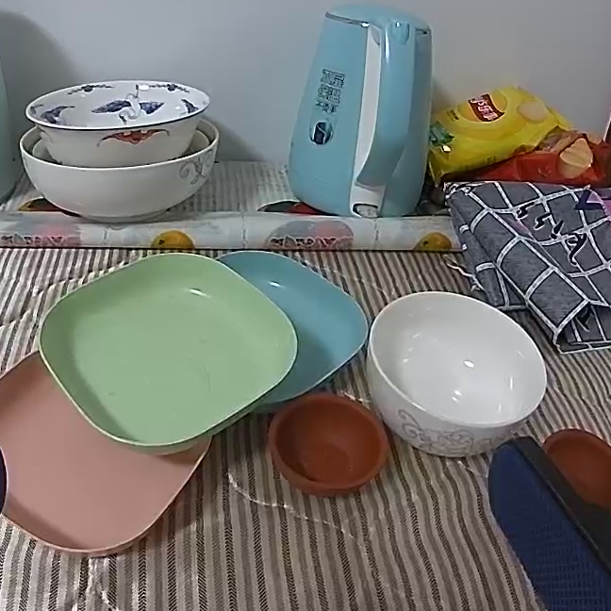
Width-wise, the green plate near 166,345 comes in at 0.14 metres.
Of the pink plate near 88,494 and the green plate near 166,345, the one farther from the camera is the green plate.
